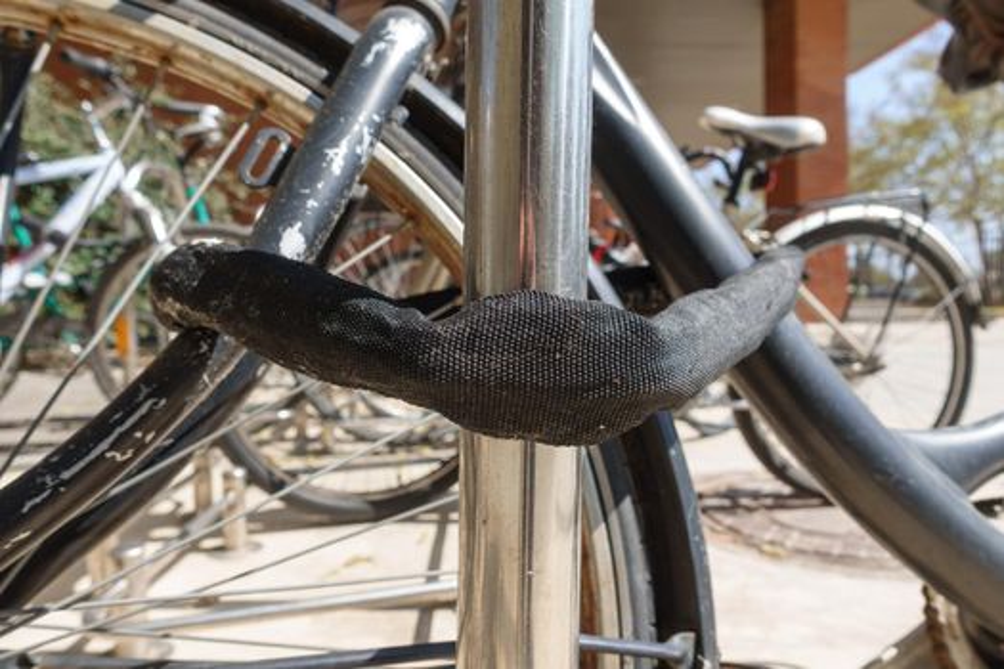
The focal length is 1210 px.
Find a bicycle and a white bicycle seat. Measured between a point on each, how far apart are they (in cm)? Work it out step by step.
Bicycle: pixel (873, 280), depth: about 301.9 cm
White bicycle seat: pixel (767, 129), depth: about 266.0 cm
Offset in the image plane: about 46.4 cm
Depth offset = 301.9 - 266.0 = 35.9 cm
Total distance = sqrt(offset in the image plane^2 + depth offset^2) = sqrt(46.4^2 + 35.9^2) = 58.7 cm
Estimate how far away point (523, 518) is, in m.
1.207
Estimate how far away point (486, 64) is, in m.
1.186
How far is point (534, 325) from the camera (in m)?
1.155
